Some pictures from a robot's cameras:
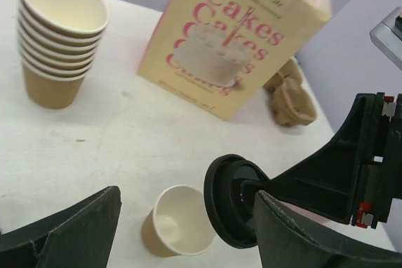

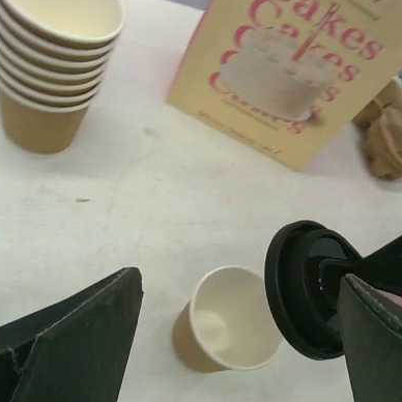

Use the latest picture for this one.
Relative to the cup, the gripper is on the right.
